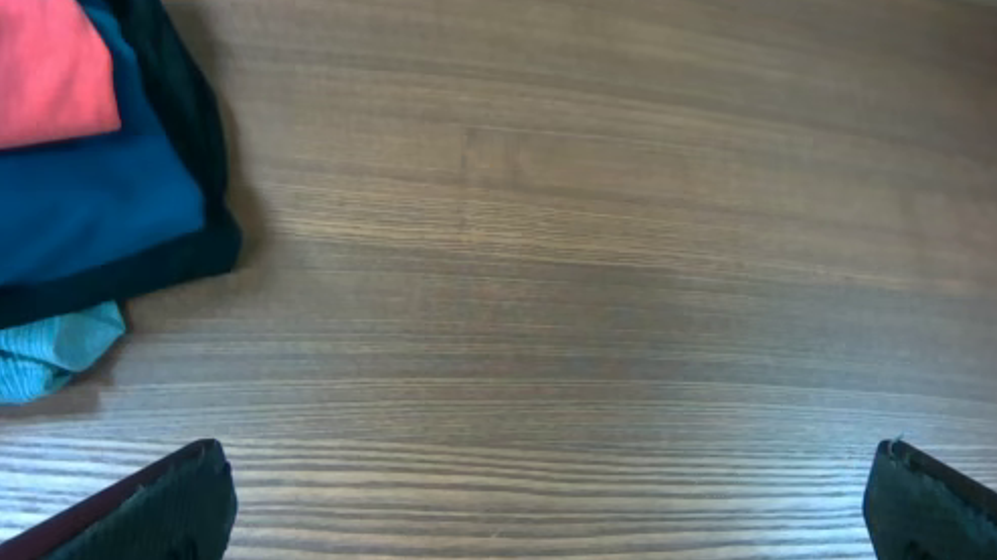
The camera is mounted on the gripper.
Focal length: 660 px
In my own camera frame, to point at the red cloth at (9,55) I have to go up.
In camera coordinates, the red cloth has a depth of 9.4 inches.
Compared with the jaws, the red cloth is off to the left.
